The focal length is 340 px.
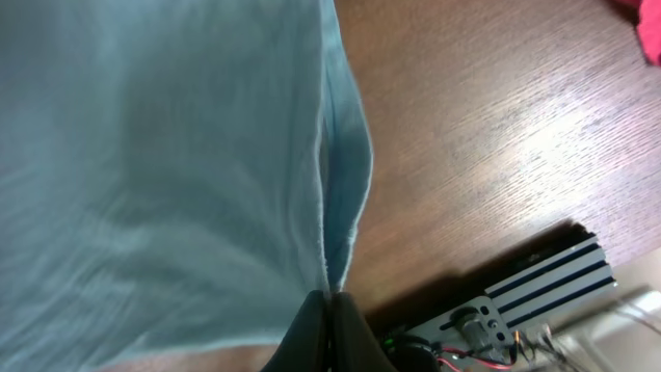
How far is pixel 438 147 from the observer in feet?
0.912

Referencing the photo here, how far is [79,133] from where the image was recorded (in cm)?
26.8

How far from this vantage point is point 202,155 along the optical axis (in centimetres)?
27.1

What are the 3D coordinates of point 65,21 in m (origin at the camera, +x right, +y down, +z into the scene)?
(-0.190, -0.118, 0.239)

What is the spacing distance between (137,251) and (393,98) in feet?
0.840

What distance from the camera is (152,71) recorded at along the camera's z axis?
253 mm

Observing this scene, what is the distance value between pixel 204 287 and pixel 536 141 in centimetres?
31.2

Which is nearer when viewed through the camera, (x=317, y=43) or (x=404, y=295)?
(x=317, y=43)

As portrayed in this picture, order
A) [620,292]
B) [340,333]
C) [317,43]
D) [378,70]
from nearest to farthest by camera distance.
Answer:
[340,333]
[317,43]
[378,70]
[620,292]

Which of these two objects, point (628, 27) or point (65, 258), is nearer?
point (628, 27)

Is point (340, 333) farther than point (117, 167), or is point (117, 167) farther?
point (117, 167)

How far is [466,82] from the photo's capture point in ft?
0.854

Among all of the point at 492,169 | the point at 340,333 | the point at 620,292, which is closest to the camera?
the point at 340,333

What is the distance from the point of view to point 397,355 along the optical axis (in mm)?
302

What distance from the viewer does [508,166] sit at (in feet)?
0.927

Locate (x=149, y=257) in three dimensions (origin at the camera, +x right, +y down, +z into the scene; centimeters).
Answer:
(-16.1, 6.3, 29.6)

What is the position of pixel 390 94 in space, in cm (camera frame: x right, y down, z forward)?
(4.7, -7.2, 26.4)

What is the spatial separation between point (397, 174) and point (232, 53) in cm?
16.1

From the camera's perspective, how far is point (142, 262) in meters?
0.298

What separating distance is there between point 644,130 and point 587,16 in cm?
10.6

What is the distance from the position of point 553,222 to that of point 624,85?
121 millimetres

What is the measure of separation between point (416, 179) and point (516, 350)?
18.4 cm

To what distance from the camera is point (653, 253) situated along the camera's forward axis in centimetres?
30.8
